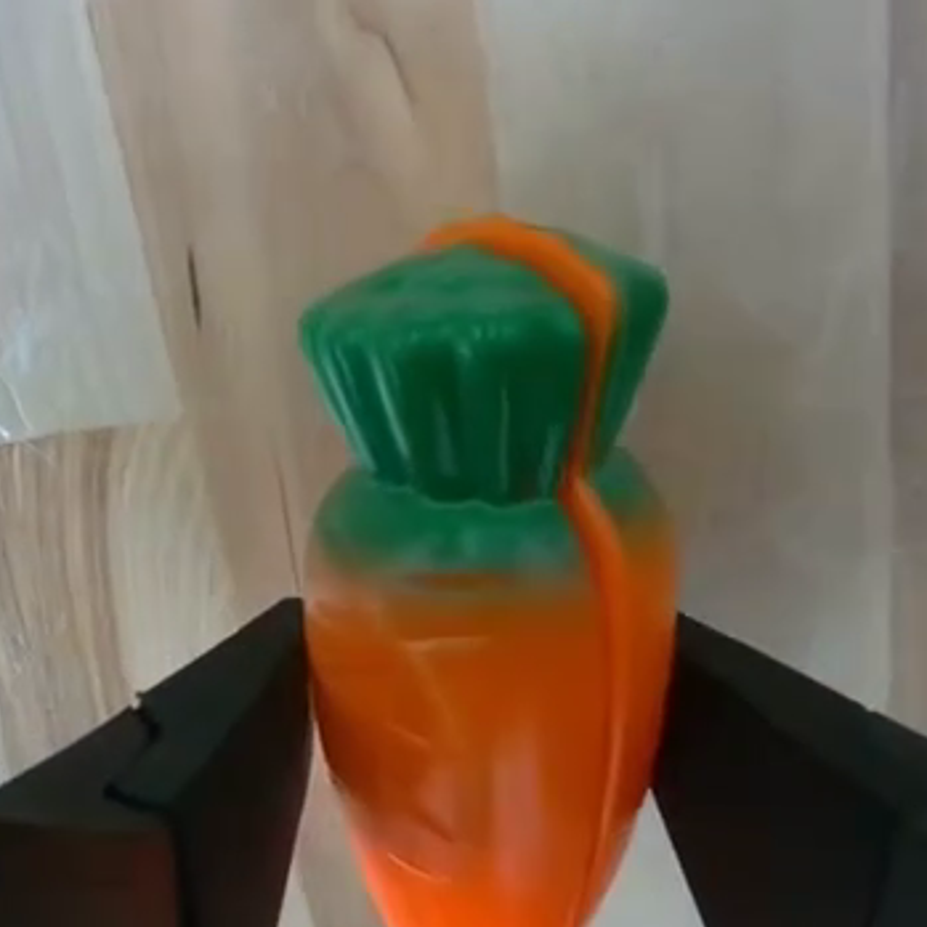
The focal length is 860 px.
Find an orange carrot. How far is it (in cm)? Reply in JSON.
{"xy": [484, 662], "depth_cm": 8.4}
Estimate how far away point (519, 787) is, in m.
0.088
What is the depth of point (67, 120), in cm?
10.8
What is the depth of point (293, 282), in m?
0.112
